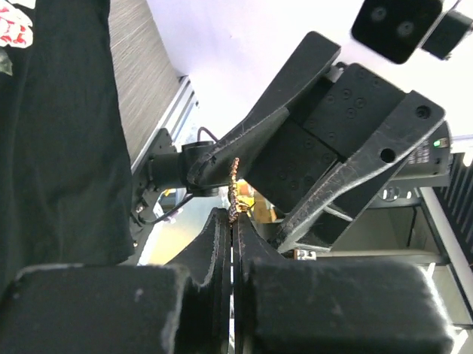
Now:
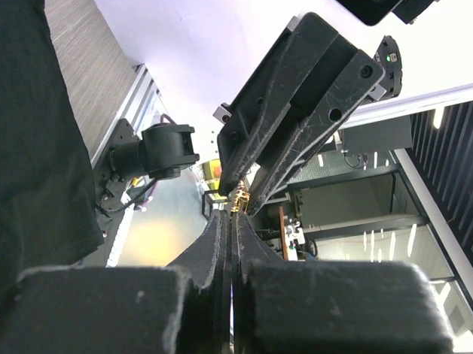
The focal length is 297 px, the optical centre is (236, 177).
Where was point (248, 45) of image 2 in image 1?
hidden
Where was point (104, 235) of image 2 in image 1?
[134, 245]
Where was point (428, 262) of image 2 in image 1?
[444, 305]
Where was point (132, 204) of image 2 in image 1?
[165, 217]
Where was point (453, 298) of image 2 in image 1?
[469, 347]
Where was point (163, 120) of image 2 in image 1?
[200, 133]
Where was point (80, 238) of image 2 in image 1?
[112, 246]
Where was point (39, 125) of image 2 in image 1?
[89, 129]
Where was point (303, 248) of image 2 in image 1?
hidden
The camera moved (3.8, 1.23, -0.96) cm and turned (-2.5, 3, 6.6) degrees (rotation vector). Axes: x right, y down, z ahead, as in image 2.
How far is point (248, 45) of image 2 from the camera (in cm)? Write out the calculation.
Match in image 1: hidden, so can't triangulate
Estimated depth ≈ 68.6 cm
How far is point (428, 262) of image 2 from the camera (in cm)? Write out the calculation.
Match in image 1: (444, 305)
Lens distortion: small
Corrected for the turn = (444, 305) rotated by (2.5, -3, -6.6) degrees = (430, 263)
Shift in x = 430 − 428 = 2 px, too small to triangulate
Estimated depth ≈ 386.0 cm
